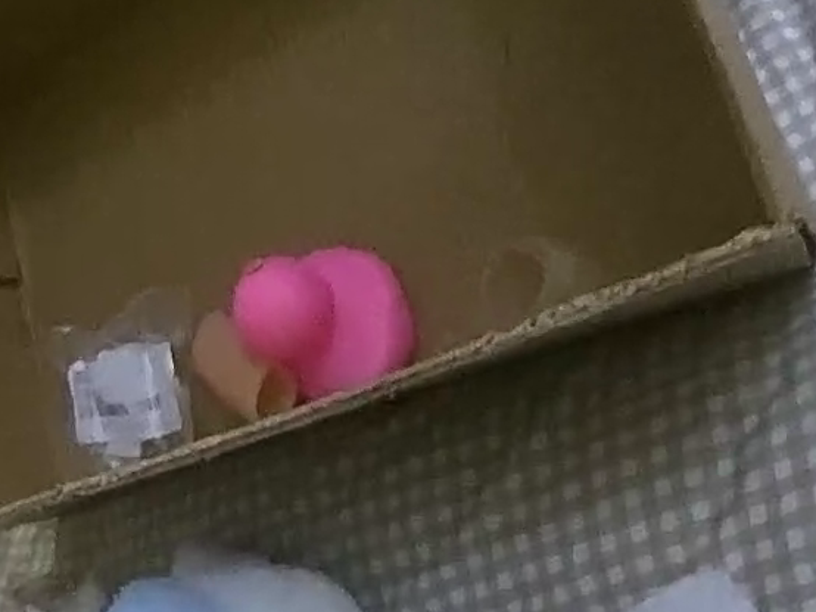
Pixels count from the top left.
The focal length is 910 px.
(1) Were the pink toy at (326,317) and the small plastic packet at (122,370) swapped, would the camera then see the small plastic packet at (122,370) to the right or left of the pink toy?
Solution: Right.
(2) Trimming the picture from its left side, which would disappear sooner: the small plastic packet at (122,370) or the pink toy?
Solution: The small plastic packet.
